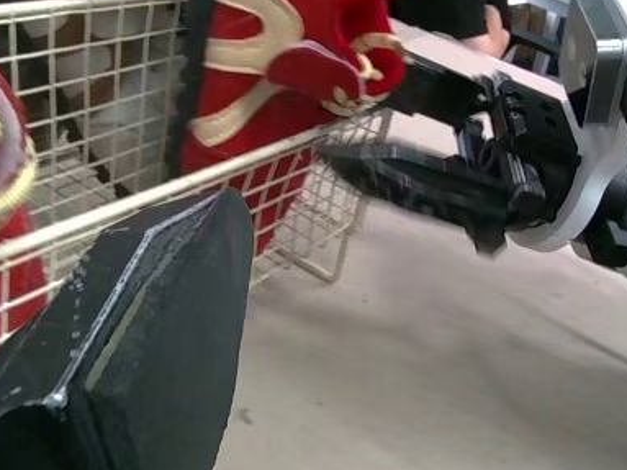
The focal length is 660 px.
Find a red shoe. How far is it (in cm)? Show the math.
Location: (293, 51)
Opposite edges: (190, 16), (401, 53)
Size in the image = √((401 - 190)² + (53 - 16)²) = 214 px
Real size ≈ 7.7 cm
Distance = focal length × real size / size in the image = 660 × 7.7 / 214 = 23.7 cm
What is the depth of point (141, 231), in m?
0.074
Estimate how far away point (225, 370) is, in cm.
8.4
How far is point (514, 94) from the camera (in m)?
0.296
